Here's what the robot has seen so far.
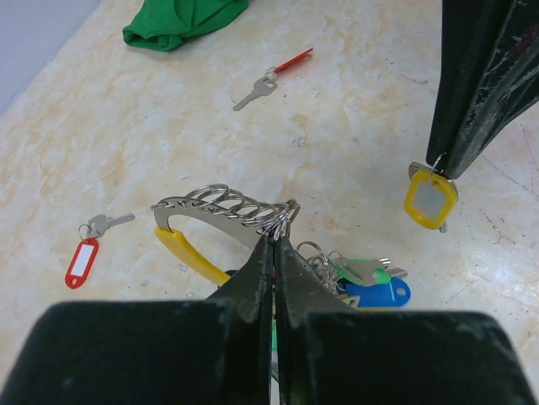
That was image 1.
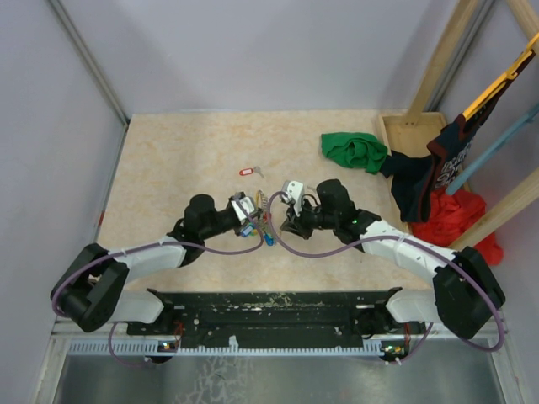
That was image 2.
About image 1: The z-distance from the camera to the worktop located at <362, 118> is 12 in.
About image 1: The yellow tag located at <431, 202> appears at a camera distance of 6 in.
